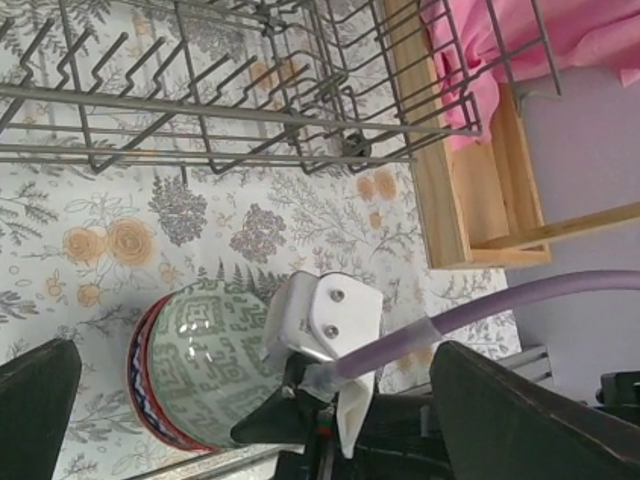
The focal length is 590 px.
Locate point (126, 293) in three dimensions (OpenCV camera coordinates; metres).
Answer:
(-0.154, 0.043, 0.457)

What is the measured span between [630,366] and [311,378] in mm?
774

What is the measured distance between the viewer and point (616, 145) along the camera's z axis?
864 millimetres

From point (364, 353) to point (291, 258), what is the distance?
0.373 m

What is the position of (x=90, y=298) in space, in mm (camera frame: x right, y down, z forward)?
(-176, 44, 435)

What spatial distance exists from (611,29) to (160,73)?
601 mm

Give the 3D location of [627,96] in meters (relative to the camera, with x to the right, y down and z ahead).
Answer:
(0.419, -0.195, 0.852)

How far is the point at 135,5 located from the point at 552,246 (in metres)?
0.691

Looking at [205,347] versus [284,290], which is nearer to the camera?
[284,290]

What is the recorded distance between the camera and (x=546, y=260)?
893mm

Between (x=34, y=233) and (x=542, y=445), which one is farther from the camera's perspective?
(x=34, y=233)

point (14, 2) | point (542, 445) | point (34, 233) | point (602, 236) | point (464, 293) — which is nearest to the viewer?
point (542, 445)

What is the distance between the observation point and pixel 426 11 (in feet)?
2.506

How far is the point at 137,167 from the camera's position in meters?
0.492

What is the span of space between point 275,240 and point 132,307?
0.566 ft

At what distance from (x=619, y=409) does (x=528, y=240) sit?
53.6cm

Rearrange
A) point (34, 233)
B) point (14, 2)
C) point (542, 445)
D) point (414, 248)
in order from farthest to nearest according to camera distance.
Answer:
point (414, 248) > point (14, 2) > point (34, 233) > point (542, 445)

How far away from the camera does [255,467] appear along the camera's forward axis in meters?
0.503

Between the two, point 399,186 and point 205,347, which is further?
point 399,186

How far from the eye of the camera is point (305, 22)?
69.9 centimetres

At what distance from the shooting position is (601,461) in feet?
0.261

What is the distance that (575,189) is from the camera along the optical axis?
0.902 m

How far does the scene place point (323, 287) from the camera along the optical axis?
0.819 ft
